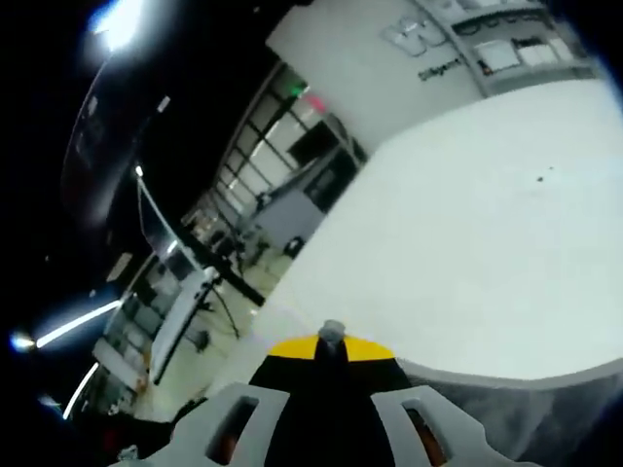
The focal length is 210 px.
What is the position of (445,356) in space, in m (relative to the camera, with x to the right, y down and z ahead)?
(0.083, 0.080, 0.105)

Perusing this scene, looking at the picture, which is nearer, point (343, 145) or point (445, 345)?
point (445, 345)

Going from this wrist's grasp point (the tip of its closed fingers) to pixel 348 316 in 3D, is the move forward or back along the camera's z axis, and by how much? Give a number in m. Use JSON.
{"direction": "forward", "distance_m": 0.075}

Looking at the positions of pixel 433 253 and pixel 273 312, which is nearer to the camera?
pixel 433 253

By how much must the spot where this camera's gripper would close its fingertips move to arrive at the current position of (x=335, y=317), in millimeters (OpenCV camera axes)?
(2, 30, 86)

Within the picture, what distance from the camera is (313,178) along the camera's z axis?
8.036ft

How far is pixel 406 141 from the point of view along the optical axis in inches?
21.21

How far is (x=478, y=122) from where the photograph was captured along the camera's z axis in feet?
1.008

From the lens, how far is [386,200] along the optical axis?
34.1 cm

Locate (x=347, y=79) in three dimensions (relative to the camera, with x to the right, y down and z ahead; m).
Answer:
(0.283, -1.931, 1.911)

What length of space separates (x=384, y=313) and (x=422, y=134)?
0.528 metres

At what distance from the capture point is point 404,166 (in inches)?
15.81

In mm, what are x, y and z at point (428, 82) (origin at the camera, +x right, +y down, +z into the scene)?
(1108, -1659, 1473)

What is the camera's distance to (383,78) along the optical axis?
170.3 centimetres

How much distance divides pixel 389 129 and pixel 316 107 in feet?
3.682

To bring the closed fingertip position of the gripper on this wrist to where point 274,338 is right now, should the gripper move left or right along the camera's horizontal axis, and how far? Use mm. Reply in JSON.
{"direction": "left", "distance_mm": 80}

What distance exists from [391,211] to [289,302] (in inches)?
8.29

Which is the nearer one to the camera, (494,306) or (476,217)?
(494,306)

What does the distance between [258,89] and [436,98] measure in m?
2.976

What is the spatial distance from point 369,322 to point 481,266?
0.113m

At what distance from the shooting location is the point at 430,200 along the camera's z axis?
250 millimetres

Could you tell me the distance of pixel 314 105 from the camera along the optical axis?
2523 millimetres

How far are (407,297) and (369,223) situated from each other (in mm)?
173

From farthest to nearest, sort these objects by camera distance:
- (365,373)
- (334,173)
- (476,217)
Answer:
(334,173), (476,217), (365,373)

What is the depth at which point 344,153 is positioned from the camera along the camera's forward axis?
2.759 metres

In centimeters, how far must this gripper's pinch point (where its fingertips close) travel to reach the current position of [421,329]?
6.7

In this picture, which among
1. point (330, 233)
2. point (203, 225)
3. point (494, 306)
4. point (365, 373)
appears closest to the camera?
point (365, 373)
